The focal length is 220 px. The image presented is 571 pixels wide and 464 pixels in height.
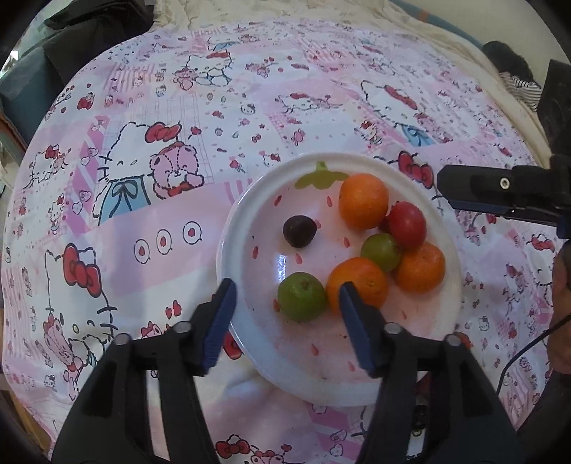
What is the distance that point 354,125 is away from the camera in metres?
0.215

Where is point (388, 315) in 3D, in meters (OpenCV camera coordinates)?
(0.082, 0.070, 0.155)

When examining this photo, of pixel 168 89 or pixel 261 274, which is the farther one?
pixel 168 89

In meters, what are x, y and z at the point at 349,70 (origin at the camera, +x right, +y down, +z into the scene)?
(0.102, -0.257, 0.278)

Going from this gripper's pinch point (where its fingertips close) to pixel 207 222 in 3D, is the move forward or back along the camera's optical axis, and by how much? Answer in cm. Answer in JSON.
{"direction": "forward", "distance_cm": 2.2}

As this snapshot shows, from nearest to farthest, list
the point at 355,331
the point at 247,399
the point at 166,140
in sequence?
1. the point at 355,331
2. the point at 247,399
3. the point at 166,140

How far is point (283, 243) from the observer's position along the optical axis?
16.6 centimetres

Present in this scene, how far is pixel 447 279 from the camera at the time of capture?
0.500ft

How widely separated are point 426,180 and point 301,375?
0.216 meters

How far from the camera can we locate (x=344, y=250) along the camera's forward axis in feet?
0.571

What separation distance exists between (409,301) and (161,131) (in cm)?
28.7

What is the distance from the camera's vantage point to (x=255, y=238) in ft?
0.514

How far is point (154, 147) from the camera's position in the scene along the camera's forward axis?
17.3 centimetres

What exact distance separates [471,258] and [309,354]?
19.1 centimetres

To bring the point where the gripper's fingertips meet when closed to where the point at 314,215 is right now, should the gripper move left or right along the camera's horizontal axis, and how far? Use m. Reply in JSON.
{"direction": "right", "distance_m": 0.023}

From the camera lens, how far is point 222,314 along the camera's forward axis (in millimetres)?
92

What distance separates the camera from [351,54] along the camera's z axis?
1.002 feet

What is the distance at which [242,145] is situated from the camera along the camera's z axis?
0.188m

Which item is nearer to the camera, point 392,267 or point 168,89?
point 392,267

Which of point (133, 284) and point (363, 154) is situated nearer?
point (133, 284)

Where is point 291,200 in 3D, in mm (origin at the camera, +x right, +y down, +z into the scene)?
(4, -23, 175)

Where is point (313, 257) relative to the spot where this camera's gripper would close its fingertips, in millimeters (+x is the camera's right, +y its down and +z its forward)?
(21, -13, 38)

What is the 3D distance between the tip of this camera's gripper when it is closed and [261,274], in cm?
2.8

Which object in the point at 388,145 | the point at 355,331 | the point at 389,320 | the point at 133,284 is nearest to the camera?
the point at 355,331

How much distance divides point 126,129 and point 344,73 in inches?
12.46

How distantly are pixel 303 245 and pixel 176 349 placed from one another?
11.8 cm

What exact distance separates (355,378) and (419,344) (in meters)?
0.082
